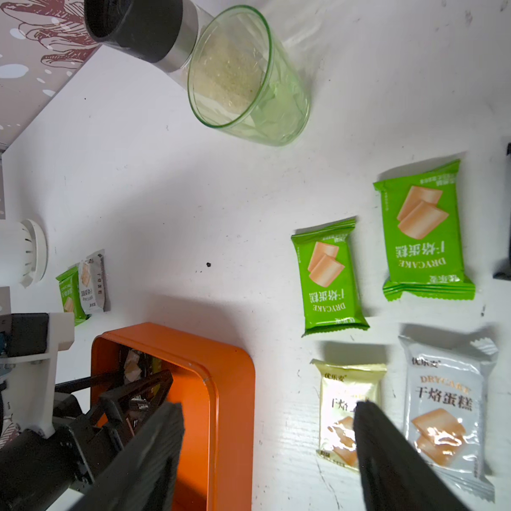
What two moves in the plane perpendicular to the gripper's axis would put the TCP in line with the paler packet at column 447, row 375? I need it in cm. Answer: 11.4 right and 5.6 down
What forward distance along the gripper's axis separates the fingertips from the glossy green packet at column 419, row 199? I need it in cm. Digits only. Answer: 12.2
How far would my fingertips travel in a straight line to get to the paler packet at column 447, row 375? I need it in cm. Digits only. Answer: 14.3
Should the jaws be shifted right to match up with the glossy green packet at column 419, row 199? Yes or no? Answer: yes
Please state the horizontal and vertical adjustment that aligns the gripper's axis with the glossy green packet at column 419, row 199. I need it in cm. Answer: 10.0 right and 3.3 up
